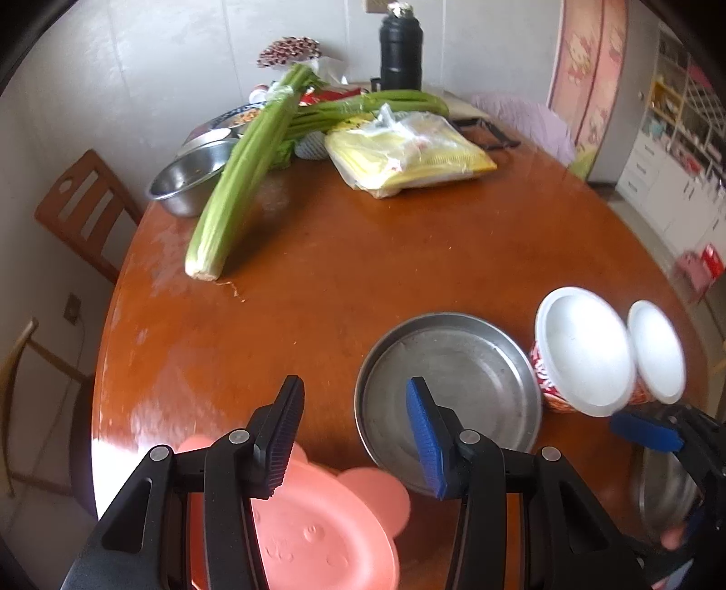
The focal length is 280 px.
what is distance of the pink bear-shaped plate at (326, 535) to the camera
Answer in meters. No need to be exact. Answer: about 0.13m
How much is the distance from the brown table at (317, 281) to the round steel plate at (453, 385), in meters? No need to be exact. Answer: about 0.15m
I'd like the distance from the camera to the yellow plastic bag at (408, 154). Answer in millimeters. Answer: about 284mm
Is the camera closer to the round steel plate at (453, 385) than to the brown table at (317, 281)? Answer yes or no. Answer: yes
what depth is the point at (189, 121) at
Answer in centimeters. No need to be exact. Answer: about 69cm
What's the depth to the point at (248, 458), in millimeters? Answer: about 70mm
